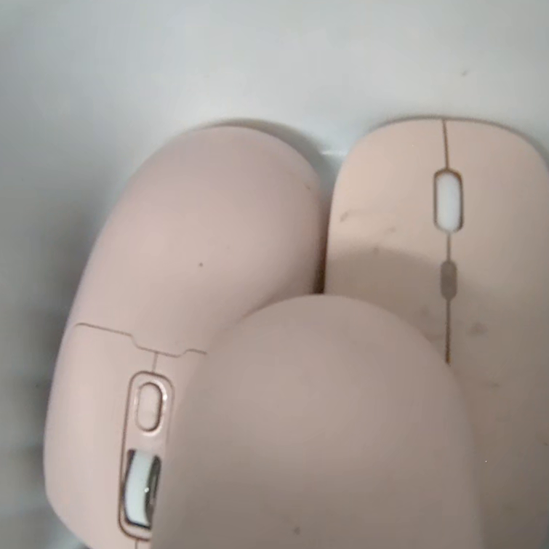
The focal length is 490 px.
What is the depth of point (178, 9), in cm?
9.7
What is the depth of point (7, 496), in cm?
11.3
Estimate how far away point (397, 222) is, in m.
0.116
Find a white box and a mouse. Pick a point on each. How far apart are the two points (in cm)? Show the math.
White box: at (322, 16), depth ≈ 9.7 cm
Mouse: at (211, 240), depth ≈ 11.1 cm
Offset across the image ≈ 4.7 cm
Depth offset = 11.1 - 9.7 = 1.4 cm
Distance = √(offset across the image² + depth offset²) = √(4.7² + 1.4²) = 4.9 cm
